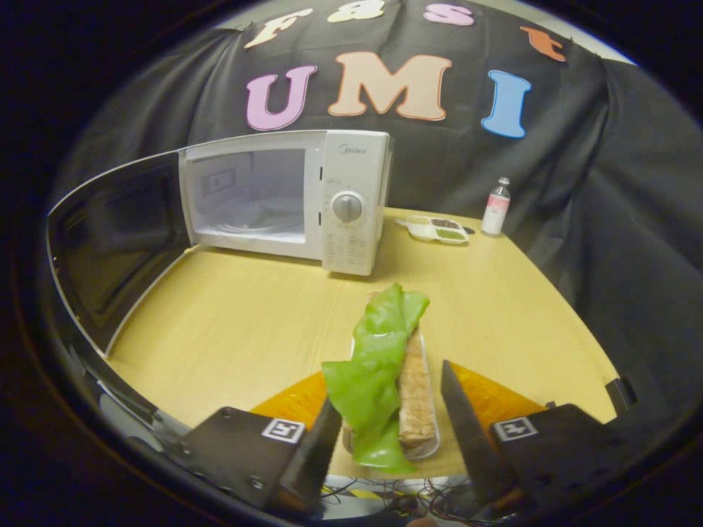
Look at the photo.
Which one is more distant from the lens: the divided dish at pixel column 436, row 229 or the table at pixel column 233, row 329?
divided dish
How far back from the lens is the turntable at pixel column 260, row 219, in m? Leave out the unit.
0.476
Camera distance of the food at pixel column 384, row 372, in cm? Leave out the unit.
11.0
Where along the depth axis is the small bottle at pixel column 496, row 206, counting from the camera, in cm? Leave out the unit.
55.8
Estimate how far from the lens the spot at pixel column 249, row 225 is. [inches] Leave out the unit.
18.2
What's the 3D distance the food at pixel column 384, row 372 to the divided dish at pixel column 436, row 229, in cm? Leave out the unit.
56.4
